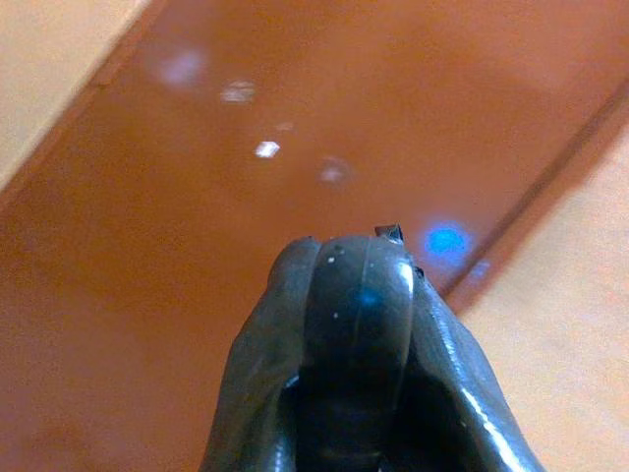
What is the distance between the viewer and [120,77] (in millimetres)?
881

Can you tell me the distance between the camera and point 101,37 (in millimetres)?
916

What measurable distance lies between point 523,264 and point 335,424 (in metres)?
0.715

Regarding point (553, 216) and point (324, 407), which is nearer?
point (324, 407)

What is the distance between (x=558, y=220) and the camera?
68.0 centimetres

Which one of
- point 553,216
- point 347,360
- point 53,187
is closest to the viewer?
point 347,360

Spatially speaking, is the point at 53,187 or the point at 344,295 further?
the point at 53,187

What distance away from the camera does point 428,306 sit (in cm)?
6.7

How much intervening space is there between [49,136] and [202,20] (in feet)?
1.418

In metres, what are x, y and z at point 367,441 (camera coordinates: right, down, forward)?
(0.008, 0.033, 0.062)

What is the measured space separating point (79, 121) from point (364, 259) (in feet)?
3.317

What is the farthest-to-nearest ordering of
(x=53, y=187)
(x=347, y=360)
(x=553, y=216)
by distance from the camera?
(x=53, y=187)
(x=553, y=216)
(x=347, y=360)

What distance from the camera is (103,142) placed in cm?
85.9

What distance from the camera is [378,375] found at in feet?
0.192

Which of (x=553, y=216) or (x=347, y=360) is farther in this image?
(x=553, y=216)

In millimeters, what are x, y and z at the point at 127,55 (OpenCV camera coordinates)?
(-418, -390, 888)

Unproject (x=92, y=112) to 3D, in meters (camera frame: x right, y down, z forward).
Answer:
(-0.492, -0.261, 0.881)

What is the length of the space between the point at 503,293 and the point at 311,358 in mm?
703

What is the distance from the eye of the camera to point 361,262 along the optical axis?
63 mm

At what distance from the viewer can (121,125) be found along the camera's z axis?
0.856 meters

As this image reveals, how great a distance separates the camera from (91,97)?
2.920 ft

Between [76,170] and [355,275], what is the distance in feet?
3.179
